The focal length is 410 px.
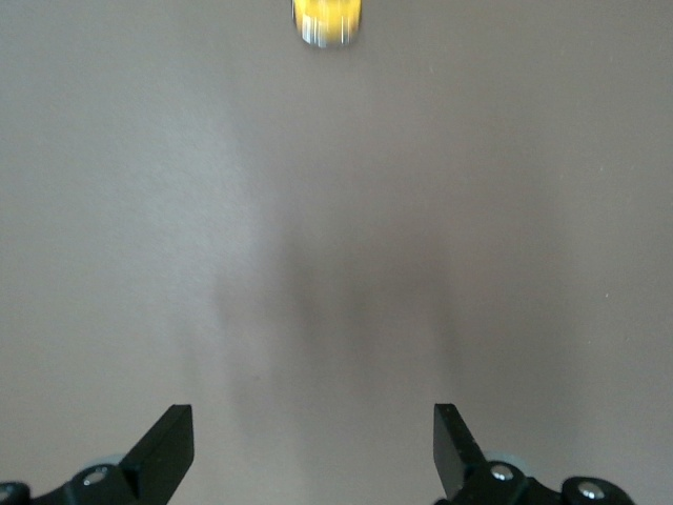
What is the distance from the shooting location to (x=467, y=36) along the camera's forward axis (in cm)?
29.4

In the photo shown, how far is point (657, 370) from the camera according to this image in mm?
329

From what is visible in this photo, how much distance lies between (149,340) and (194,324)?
0.030 metres

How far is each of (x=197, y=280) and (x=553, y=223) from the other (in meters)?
0.265

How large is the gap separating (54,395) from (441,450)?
25.6 centimetres

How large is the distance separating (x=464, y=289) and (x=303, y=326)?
0.121 metres

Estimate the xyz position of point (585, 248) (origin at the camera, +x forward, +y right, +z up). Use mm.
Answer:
(315, 191, 6)

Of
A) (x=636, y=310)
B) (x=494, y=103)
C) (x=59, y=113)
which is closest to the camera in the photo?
(x=59, y=113)

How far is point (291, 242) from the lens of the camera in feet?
0.925

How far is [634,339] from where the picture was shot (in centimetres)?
32.4

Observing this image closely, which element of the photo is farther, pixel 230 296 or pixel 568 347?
pixel 568 347

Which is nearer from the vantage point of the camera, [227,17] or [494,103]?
[227,17]

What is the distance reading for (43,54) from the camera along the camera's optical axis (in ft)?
0.836

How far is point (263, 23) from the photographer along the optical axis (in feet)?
0.896

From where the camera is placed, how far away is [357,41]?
0.282 metres

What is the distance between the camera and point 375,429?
0.297 meters

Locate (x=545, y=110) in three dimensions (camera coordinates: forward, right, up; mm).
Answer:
(305, 155, 110)

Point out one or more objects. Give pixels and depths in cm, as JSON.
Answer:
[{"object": "car", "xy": [327, 21], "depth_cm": 25.2}]
